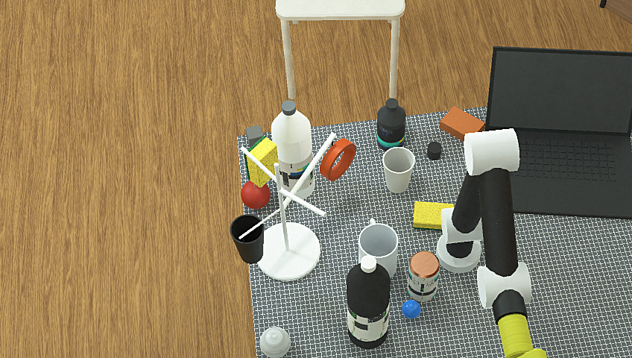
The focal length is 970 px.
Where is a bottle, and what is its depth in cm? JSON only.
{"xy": [390, 125], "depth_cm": 229.8}
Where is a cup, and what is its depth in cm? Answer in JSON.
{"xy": [398, 168], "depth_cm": 232.5}
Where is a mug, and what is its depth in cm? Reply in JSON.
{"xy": [379, 245], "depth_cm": 221.7}
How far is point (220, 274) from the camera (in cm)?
325.4
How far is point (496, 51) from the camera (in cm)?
230.0
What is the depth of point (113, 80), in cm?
374.4
